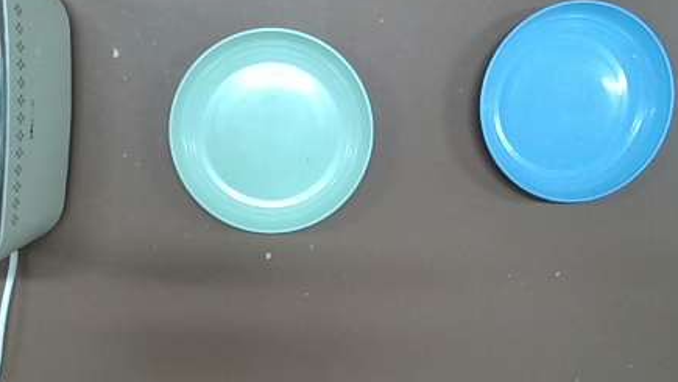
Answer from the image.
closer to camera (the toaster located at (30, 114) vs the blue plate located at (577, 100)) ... toaster
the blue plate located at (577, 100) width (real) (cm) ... 19.5
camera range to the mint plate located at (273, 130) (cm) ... 60.9
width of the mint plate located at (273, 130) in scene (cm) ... 20.0
